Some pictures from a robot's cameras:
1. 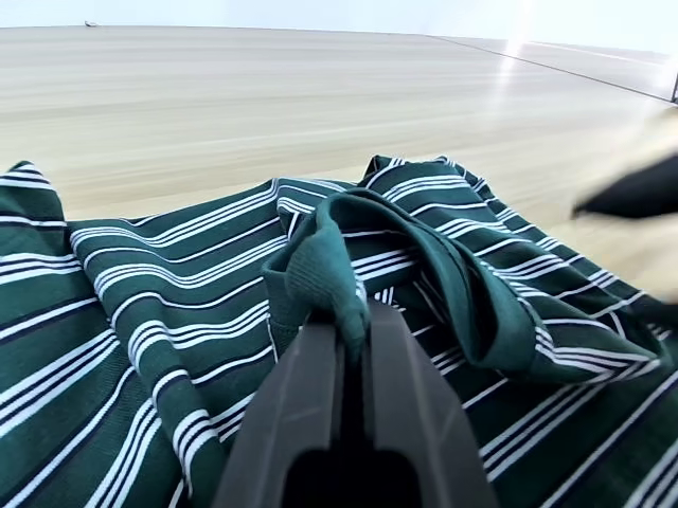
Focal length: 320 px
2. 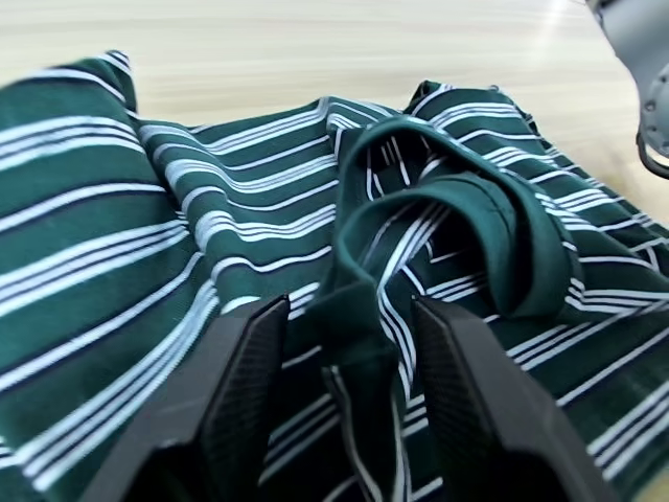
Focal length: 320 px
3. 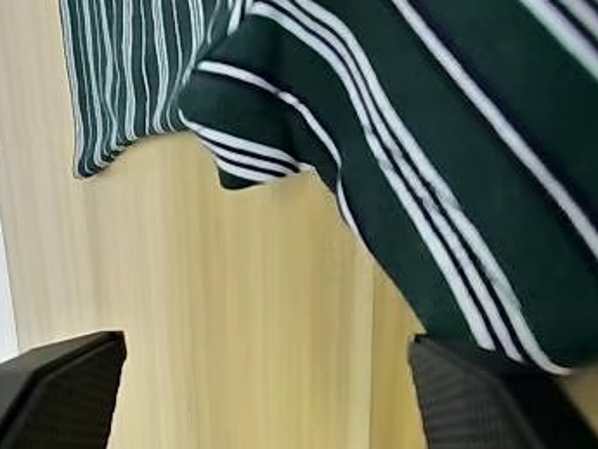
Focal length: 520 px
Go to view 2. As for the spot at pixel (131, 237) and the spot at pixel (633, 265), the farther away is the spot at pixel (633, 265).
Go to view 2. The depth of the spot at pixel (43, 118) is 10 cm.
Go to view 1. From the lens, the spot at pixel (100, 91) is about 30 cm away.
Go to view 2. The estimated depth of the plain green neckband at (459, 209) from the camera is 13 cm.
